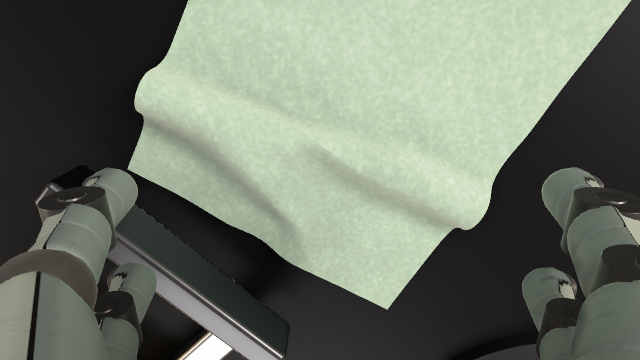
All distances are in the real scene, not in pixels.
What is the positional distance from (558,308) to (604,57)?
11.5 cm

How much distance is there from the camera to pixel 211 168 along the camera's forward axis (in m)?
0.191

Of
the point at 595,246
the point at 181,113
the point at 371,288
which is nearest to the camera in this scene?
the point at 595,246

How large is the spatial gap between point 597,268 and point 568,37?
12.7 centimetres

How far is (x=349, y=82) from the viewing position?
0.569ft

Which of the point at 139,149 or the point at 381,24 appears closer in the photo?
the point at 381,24

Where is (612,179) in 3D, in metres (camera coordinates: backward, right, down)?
(-0.185, 0.139, 0.000)

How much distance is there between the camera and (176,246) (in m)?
0.183

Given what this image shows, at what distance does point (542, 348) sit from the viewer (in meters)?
0.109

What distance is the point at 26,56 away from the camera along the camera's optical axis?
17.7cm

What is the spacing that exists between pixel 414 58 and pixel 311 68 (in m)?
0.045

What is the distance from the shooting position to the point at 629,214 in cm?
9.1

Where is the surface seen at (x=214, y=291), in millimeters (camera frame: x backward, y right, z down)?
(-181, -49, 52)

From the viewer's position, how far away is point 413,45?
16.7cm

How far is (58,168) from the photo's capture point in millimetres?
196

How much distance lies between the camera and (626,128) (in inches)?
6.94

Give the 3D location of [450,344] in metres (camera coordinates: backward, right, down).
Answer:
(-0.226, 0.076, 0.096)

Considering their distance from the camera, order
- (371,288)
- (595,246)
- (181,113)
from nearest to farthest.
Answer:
(595,246)
(181,113)
(371,288)

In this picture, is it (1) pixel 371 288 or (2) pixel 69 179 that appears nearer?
(2) pixel 69 179

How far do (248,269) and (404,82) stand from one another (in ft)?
0.417

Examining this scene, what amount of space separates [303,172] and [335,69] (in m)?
0.049

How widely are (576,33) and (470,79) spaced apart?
45mm

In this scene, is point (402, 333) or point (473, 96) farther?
point (402, 333)
